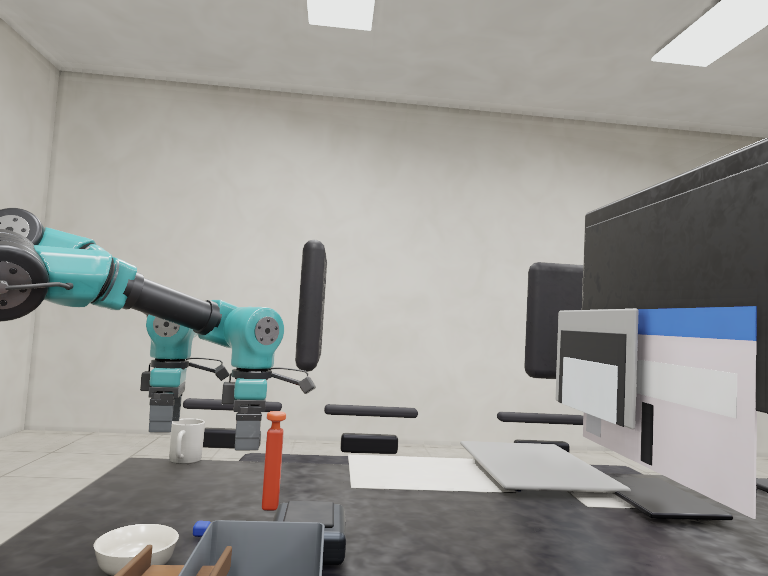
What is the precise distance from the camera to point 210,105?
4936 millimetres

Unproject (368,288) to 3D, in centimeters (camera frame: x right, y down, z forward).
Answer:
(-14.9, 0.5, 497.7)

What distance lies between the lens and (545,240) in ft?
16.950

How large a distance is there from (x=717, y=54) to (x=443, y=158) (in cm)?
231.8

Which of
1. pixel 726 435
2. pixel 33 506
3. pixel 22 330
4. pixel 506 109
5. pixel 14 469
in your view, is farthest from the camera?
pixel 506 109

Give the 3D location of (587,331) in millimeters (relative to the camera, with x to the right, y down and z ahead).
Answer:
(561, 120, 1429)

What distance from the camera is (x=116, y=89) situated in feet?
15.958

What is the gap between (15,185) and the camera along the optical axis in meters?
4.287

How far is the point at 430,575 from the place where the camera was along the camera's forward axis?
2.561 ft

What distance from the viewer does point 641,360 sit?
1.223 meters

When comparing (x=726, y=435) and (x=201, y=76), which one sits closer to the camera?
(x=726, y=435)

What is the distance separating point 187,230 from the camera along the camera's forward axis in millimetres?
4851

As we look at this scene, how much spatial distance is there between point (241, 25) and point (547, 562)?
13.490 ft

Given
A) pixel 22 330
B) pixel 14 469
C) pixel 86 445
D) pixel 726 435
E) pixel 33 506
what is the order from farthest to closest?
1. pixel 22 330
2. pixel 86 445
3. pixel 14 469
4. pixel 33 506
5. pixel 726 435

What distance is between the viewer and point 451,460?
4.703 feet

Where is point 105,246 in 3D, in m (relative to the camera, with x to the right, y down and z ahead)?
(-2.564, -0.382, 4.775)

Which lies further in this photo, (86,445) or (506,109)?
(506,109)

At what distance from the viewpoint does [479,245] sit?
16.737 ft

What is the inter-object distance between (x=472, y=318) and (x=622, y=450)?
3786 millimetres

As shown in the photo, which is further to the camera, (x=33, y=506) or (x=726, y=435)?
(x=33, y=506)

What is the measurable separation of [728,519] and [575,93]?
14.371ft

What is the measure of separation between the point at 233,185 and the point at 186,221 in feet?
1.808

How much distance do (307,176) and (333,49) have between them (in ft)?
4.007
